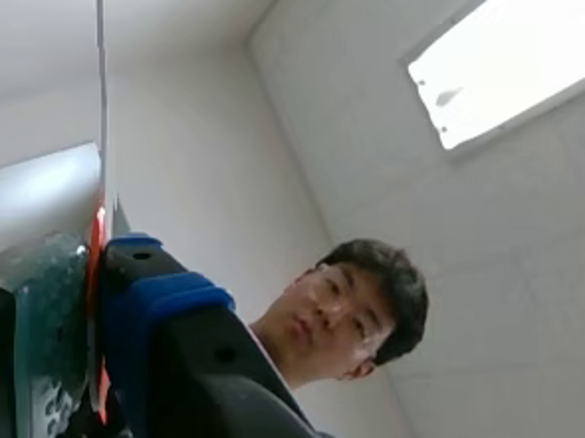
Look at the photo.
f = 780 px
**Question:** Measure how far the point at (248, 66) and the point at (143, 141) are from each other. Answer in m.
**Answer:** 0.47 metres.

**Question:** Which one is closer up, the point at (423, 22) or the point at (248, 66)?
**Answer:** The point at (423, 22).

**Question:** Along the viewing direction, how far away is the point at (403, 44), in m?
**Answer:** 2.09 metres.

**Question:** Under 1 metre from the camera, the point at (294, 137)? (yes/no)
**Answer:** No.

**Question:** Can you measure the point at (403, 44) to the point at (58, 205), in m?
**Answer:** 1.27 metres.

